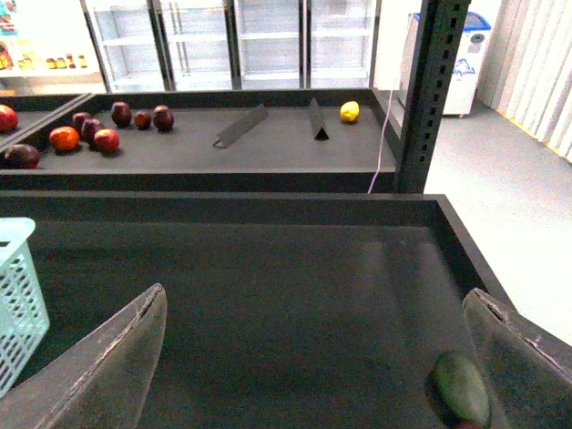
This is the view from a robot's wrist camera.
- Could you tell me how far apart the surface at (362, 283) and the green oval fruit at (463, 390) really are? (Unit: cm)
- About 24.8 cm apart.
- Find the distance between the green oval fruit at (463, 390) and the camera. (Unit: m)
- 0.432 m from the camera.
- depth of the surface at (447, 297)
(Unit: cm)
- The surface at (447, 297) sits about 62.0 cm away.
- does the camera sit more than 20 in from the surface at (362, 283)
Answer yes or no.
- Yes
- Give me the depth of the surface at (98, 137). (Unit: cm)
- I'd estimate 112.0 cm.
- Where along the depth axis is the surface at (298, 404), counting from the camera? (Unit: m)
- The depth is 0.463 m.
